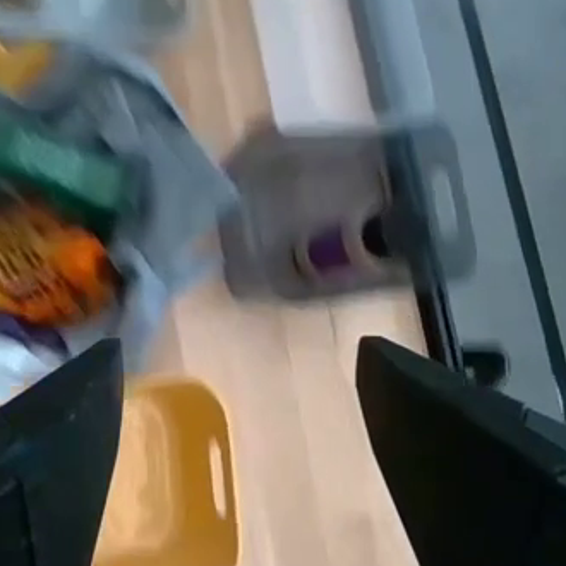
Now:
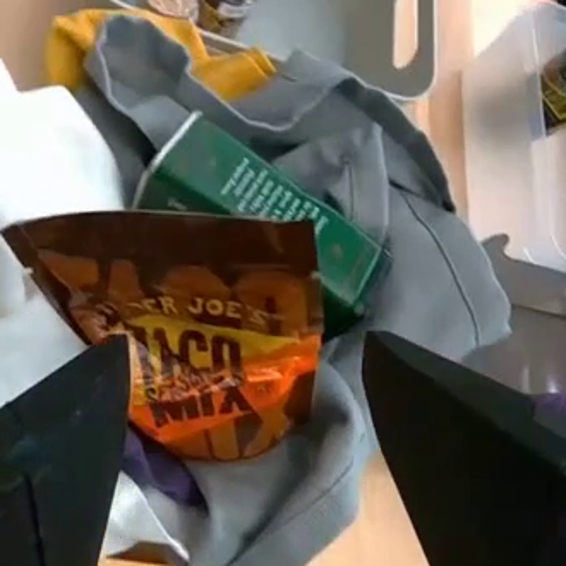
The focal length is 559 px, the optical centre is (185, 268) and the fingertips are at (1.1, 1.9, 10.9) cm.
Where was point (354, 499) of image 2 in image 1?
[153, 318]
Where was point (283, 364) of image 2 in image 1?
[82, 256]
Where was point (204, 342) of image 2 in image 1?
[25, 255]
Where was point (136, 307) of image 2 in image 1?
out of view
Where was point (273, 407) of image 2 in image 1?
[89, 280]
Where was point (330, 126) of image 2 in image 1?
[89, 88]
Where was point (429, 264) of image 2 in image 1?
[171, 166]
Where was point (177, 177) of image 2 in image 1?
out of view
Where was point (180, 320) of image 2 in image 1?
[4, 246]
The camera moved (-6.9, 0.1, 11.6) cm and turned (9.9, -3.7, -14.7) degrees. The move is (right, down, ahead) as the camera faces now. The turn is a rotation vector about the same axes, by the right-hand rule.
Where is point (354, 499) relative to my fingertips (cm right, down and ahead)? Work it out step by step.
In image 1: (153, 318)
Lens distortion: small
Corrected for the turn = (153, 318) rotated by (-9.9, 3.7, 14.7) degrees = (164, 411)
Shift in x = 164 − 354 = -190 px
Pixels from centre = 164 − 185 = -21 px
Depth = (focal length × move right − pixels from centre × move ahead) ÷ shift = (559 × (-6.9) − (-21) × 11.6) ÷ (-190) = (-3857.1 − (-243.6)) ÷ (-190) = -3613.5 ÷ (-190) = 19.0 cm
Right of the camera = (x − centre x) × depth ÷ focal length = (354 − 185) × 19.0 ÷ 559 = 5.7 cm
Down from the camera = (y − centre y) × depth ÷ focal length = (499 − 268) × 19.0 ÷ 559 = 7.9 cm
Offset = (right, down, depth) − fingertips = (5.7, 7.9, 19.0) − (1.1, 1.9, 10.9) = (4.6, 6.0, 8.1) cm
Between the fingers? no
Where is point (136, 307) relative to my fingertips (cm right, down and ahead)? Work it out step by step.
In image 1: out of view, so can't triangulate
Estimated depth ≈ 14.8 cm
Right of the camera = (x − centre x) × depth ÷ focal length = (136 − 185) × 14.8 ÷ 559 = -1.3 cm
Down from the camera = (y − centre y) × depth ÷ focal length = (307 − 268) × 14.8 ÷ 559 = 1.0 cm
Offset = (right, down, depth) − fingertips = (-1.3, 1.0, 14.8) − (1.1, 1.9, 10.9) = (-2.4, -0.9, 3.9) cm
Between the fingers? no
